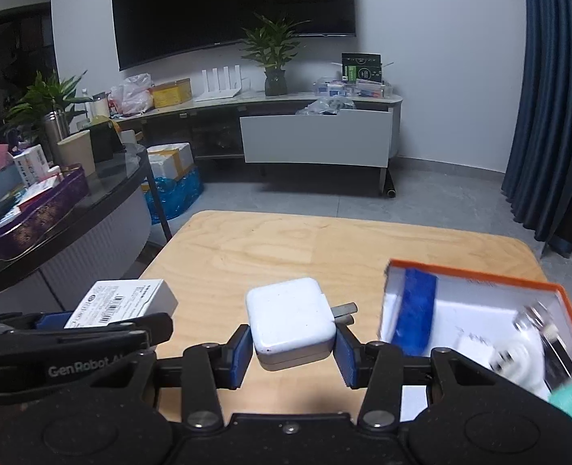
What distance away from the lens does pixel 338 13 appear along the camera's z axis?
1.122 metres

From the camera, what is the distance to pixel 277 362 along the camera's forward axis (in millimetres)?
122

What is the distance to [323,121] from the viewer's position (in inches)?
42.38

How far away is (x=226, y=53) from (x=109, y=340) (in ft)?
5.295

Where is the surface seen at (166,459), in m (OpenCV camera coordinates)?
(-0.022, 0.040, 0.040)

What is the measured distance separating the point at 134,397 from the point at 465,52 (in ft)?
5.520

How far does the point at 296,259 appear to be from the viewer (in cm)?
38.6

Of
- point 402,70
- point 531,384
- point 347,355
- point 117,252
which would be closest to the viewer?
point 347,355

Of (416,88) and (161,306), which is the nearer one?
(161,306)

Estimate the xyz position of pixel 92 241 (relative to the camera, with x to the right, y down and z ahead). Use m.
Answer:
(-0.383, 0.009, 0.510)

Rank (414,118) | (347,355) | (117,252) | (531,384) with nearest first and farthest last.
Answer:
(347,355) < (531,384) < (117,252) < (414,118)

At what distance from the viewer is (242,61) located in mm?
1367

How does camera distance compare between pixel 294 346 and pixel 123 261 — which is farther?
pixel 123 261

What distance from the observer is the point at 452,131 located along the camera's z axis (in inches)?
53.95

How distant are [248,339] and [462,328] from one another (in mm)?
250

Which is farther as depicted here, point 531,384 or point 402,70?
point 402,70

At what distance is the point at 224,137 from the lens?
1364 mm

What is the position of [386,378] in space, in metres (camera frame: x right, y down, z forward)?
(0.027, 0.039, 0.071)

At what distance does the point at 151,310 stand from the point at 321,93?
1.266 meters

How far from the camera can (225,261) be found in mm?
391

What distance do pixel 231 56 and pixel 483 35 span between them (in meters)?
1.289

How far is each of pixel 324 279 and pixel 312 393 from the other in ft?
0.487

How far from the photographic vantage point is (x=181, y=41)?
51.22 inches
